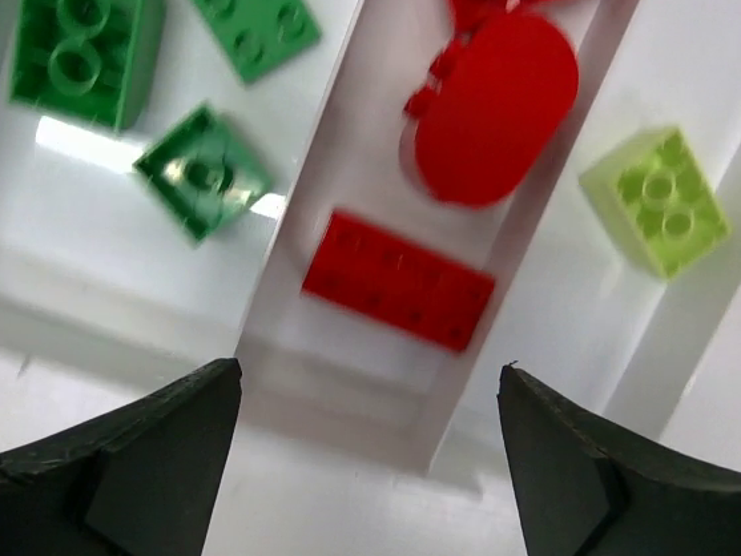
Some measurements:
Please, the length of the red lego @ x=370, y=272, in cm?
approx. 6.2 centimetres
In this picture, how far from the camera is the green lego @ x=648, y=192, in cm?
approx. 18.8 centimetres
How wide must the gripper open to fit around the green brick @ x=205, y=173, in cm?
approx. 3.2 centimetres
